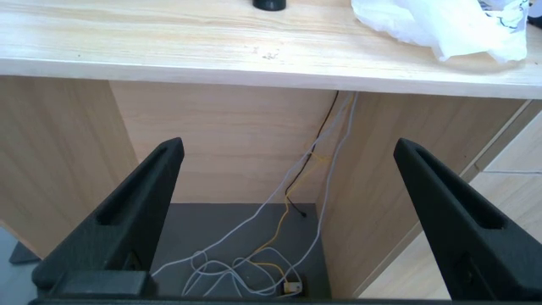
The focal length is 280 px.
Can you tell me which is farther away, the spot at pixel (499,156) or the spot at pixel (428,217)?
My answer is the spot at pixel (499,156).
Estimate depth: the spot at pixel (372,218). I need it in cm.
It's about 77.0 cm away.
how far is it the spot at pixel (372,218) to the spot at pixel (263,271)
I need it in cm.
I'd say 52.5 cm.
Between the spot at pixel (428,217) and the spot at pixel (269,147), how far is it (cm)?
roughly 94.2 cm
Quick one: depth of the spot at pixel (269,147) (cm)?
About 104.7 cm.
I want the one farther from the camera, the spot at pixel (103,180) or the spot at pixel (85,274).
It's the spot at pixel (103,180).
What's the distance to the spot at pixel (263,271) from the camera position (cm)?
109.8 cm or so.
